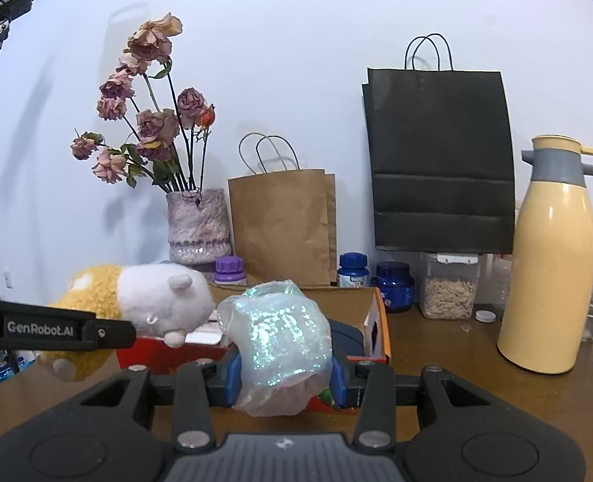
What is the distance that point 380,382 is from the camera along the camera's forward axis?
0.080 meters

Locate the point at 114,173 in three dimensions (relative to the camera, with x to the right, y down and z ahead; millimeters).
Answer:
(-345, -138, 506)

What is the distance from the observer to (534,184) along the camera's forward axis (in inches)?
12.47

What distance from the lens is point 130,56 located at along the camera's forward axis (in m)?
0.450

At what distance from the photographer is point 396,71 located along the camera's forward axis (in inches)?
18.50

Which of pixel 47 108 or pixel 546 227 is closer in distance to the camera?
pixel 546 227

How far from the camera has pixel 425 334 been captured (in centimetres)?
44.7

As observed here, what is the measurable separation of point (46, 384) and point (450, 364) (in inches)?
22.10

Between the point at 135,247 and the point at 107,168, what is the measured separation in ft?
1.077

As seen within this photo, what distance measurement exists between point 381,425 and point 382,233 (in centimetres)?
45.9

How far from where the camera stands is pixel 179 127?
0.507 m

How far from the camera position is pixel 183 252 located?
0.577 m

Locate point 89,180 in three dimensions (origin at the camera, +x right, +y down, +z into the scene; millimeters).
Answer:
(-630, -205, 779)

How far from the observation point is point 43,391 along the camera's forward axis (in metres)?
0.268

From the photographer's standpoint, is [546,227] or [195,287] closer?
[195,287]

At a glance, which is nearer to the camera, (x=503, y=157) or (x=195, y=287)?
(x=195, y=287)

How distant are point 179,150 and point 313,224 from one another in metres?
0.321

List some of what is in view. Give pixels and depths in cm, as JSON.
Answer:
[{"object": "crumpled shiny bag", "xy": [281, 341], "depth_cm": 11.5}]
